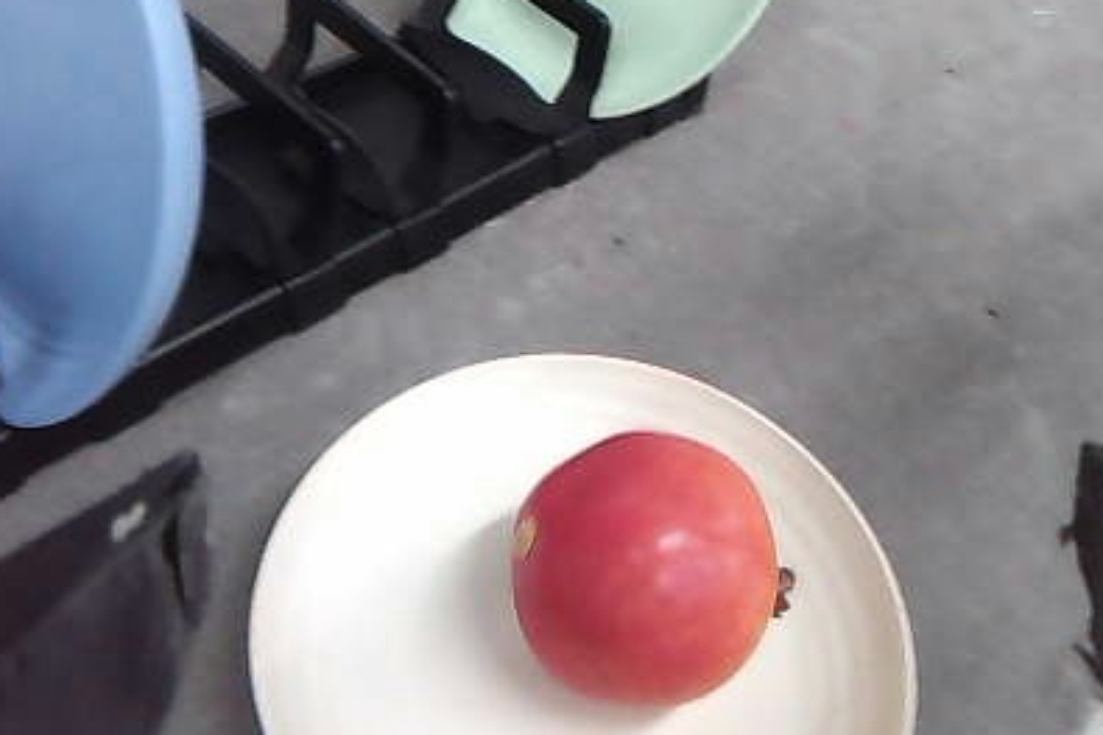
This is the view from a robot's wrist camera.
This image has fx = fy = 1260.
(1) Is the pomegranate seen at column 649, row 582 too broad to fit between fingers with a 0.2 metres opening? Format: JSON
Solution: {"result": false}
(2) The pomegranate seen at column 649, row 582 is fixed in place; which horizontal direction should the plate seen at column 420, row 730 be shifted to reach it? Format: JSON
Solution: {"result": "right"}
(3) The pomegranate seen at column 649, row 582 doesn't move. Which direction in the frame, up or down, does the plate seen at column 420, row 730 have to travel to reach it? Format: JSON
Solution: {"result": "up"}
